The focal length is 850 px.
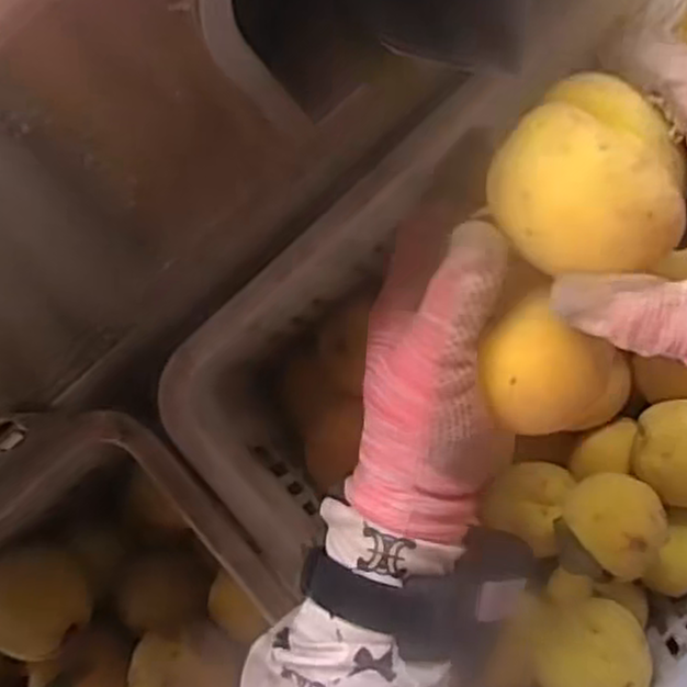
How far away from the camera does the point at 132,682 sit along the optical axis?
55.9 cm

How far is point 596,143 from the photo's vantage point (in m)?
0.28

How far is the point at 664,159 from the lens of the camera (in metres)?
0.29

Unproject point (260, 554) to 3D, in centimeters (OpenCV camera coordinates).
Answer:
(-4.6, 12.4, 48.9)

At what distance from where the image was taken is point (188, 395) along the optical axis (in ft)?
1.65

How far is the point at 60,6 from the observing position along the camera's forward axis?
0.23 meters

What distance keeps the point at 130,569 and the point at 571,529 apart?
31.7cm

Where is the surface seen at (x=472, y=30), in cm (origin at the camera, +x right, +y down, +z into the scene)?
(6.1, -14.0, 39.9)

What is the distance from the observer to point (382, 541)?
33.6cm

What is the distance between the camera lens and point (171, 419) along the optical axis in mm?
499

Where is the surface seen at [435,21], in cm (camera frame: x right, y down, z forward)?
(4.3, -14.3, 39.6)

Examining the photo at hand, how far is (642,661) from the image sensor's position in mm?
477

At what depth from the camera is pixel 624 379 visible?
22.49 inches

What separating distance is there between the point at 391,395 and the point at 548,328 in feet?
0.22
